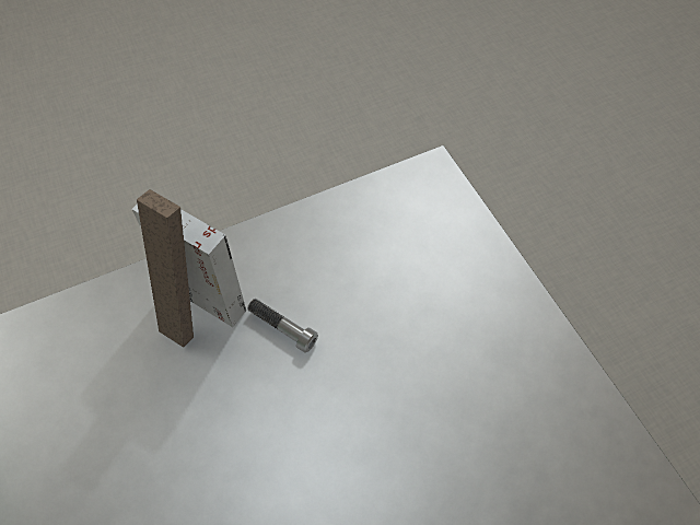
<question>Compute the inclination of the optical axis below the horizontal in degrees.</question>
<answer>Approx. 59 degrees.</answer>
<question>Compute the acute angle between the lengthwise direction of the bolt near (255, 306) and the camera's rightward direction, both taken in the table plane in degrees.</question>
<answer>Approx. 34 degrees.</answer>
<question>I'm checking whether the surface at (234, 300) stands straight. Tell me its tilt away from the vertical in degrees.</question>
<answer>Approx. 0 degrees.</answer>
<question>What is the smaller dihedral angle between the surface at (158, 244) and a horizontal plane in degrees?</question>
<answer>Approx. 78 degrees.</answer>
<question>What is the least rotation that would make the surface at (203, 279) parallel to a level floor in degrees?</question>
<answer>Approx. 90 degrees.</answer>
